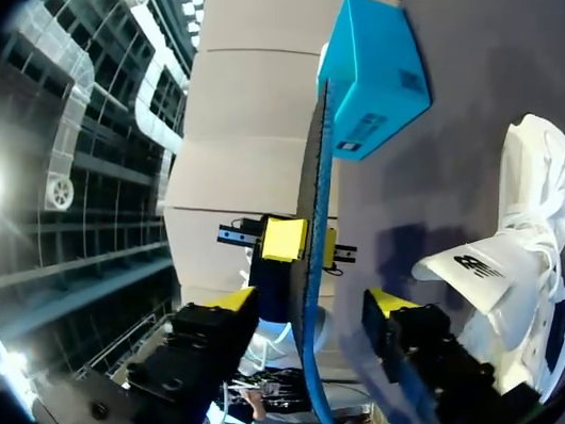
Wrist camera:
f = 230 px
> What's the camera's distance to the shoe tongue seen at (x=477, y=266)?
Approximately 6.5 cm.
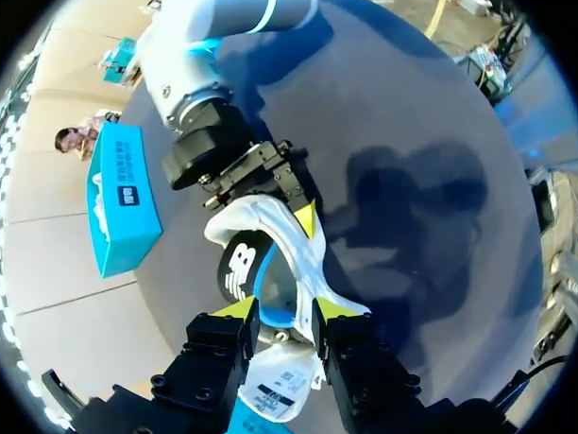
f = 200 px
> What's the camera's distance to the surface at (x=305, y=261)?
Approximately 18.0 cm.
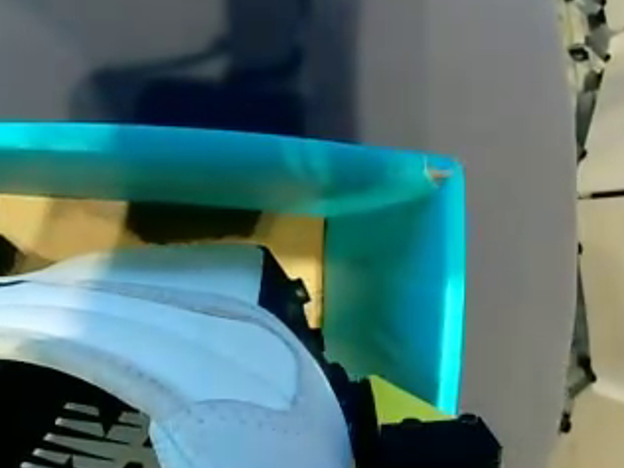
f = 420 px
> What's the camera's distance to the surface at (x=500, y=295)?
Approximately 29.9 cm.
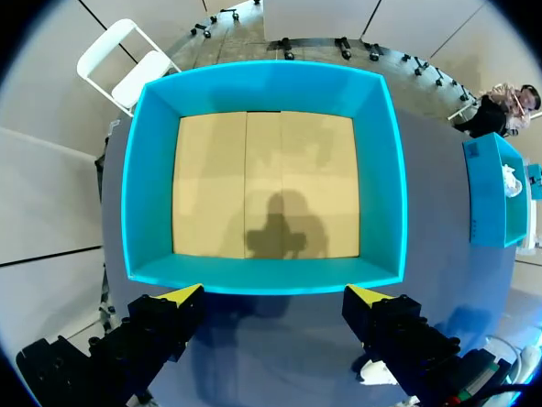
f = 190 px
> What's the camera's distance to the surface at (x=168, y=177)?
Approximately 32.8 cm.
